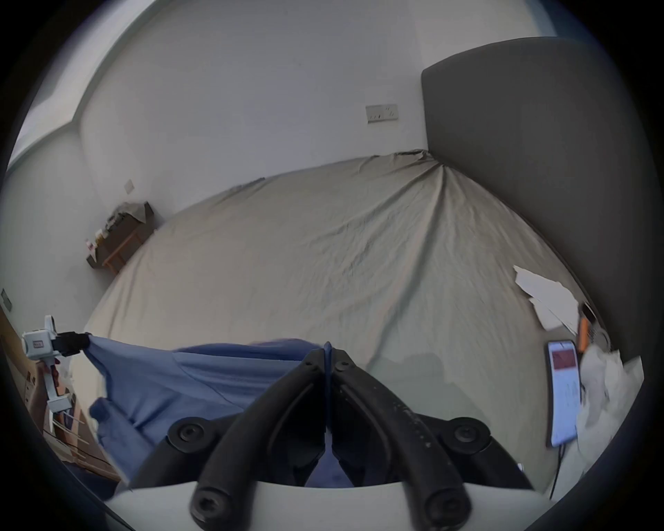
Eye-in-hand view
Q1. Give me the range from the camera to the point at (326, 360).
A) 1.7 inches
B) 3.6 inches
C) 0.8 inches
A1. B) 3.6 inches

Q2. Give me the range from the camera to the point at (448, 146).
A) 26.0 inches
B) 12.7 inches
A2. A) 26.0 inches

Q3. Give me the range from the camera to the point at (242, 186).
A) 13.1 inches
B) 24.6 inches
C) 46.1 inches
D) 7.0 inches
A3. C) 46.1 inches

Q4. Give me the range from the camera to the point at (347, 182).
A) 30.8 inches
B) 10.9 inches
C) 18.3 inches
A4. A) 30.8 inches

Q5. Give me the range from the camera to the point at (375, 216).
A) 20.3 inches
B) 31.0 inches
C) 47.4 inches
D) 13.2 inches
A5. A) 20.3 inches

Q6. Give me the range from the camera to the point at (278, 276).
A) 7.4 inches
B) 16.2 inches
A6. B) 16.2 inches

